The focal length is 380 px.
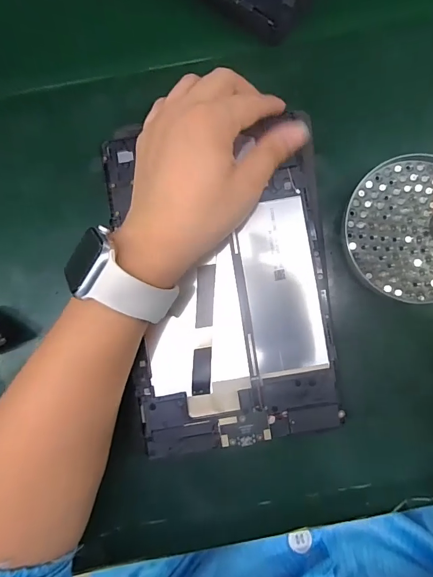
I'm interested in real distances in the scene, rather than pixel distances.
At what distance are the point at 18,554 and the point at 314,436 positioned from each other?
201 millimetres

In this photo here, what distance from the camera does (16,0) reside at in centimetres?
69.6

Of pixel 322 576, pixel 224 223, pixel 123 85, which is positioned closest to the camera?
pixel 224 223

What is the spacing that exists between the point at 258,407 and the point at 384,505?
13.7 centimetres

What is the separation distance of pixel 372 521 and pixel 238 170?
33.1 centimetres

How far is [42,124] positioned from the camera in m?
0.329

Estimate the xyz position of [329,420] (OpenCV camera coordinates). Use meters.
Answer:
(0.085, 0.097, 0.274)

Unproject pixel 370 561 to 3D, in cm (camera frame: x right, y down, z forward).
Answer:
(13.3, 23.3, 31.5)

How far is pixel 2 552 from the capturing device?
23.2 centimetres

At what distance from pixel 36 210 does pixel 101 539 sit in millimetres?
274

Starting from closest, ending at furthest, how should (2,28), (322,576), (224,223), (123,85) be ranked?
(224,223) < (322,576) < (123,85) < (2,28)

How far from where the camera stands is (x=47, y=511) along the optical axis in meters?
0.247

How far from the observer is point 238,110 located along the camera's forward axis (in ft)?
0.799

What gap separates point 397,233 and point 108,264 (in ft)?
0.716

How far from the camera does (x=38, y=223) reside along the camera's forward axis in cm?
34.5

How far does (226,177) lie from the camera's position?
0.775ft

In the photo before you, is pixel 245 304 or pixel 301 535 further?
pixel 301 535

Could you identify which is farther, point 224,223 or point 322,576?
point 322,576

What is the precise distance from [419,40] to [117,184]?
28.8 centimetres

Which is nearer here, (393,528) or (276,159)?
(276,159)

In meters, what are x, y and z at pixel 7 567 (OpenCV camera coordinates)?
(-0.117, 0.159, 0.233)

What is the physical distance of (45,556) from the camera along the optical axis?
0.819ft

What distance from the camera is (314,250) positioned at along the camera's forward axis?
0.284 metres
